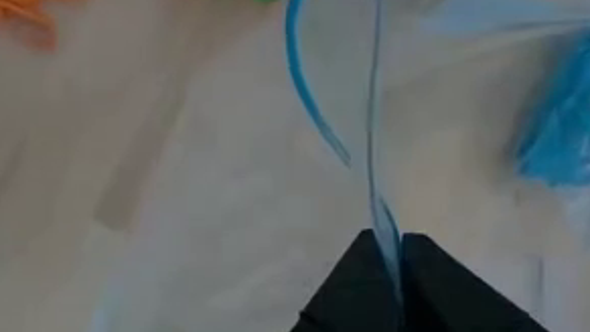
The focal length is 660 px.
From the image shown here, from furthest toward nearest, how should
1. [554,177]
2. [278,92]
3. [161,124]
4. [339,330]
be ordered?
[554,177], [278,92], [161,124], [339,330]

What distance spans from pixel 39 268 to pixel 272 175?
11.6cm

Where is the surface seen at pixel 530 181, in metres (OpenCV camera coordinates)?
(0.150, 0.009, 0.412)

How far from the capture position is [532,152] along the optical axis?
0.385m

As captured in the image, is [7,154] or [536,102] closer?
[7,154]

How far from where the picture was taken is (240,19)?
322mm

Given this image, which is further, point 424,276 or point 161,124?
point 161,124

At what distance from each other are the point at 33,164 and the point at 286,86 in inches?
4.92

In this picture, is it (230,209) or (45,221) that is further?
(230,209)

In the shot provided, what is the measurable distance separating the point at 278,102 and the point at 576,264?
0.796 ft

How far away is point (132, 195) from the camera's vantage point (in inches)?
12.01

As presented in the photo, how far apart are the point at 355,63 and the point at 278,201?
84 mm

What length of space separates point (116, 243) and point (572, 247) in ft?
0.972

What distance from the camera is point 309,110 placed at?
0.341m

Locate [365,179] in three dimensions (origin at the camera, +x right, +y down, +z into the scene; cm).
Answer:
(3.9, 0.7, 35.8)

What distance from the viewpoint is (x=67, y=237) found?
29.4 cm

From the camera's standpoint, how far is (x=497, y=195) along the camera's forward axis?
1.315 ft

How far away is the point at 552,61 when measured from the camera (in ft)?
1.350

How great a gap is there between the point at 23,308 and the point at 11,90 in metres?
0.093

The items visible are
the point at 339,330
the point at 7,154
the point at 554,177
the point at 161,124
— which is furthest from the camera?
the point at 554,177

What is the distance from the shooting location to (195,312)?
32.1 cm

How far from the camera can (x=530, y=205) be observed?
413 millimetres

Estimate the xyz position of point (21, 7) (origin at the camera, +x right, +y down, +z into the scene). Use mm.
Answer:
(-112, -66, 273)
